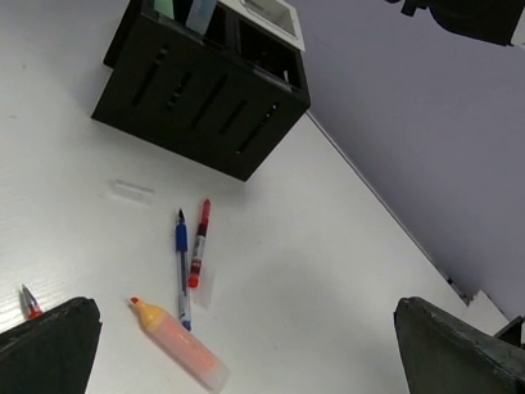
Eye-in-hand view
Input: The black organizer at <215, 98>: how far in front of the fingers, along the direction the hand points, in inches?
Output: Approx. 13.8 inches.
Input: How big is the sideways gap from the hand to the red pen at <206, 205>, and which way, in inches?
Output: 2.2 inches to the left.
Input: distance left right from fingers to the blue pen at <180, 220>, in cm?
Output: 7.6 centimeters to the left.
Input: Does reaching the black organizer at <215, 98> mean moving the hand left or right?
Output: Left.
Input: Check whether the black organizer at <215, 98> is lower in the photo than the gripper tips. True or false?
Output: False.
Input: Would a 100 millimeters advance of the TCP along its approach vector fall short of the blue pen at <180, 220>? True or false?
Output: True.
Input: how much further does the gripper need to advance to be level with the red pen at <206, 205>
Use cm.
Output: Approx. 28.5 centimeters.
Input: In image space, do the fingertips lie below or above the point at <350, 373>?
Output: Above.
